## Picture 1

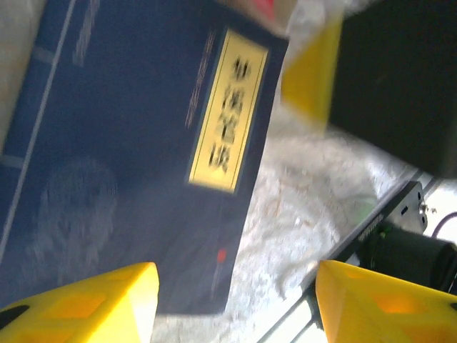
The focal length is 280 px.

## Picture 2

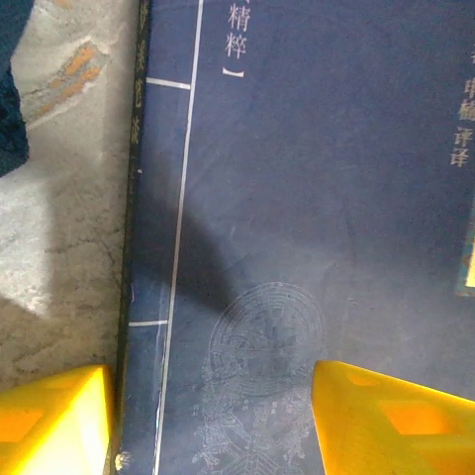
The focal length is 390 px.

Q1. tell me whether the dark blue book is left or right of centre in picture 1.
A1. left

